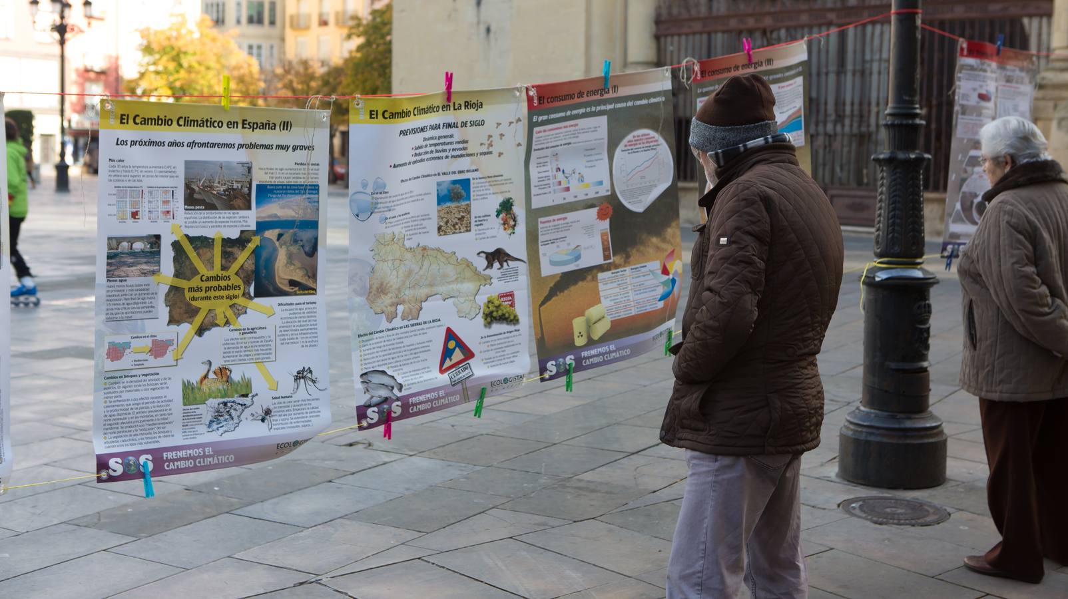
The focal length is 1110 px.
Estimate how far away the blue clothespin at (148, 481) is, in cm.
416.0
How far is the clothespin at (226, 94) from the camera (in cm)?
404.7
